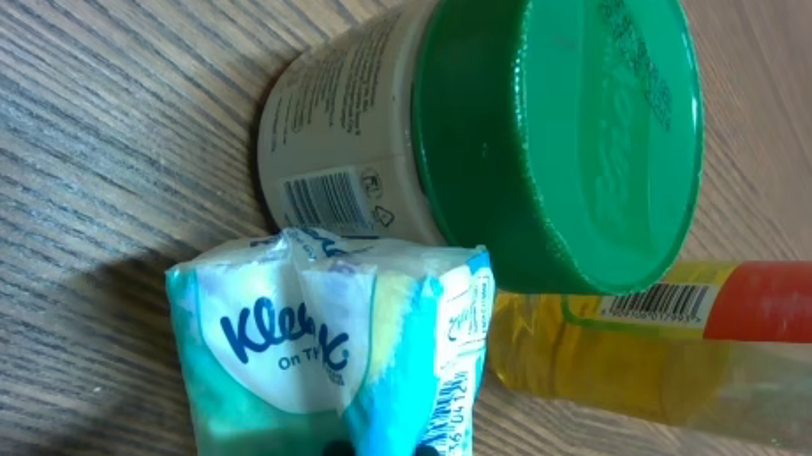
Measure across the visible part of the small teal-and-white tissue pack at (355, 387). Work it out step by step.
Physical size ≈ 5.0 cm
Edge pixels: (193, 418), (482, 363)
Size in pixels = √((482 − 193)² + (418 − 363)²) = 294 px
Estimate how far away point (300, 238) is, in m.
0.098
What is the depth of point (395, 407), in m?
0.082
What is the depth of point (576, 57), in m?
0.094
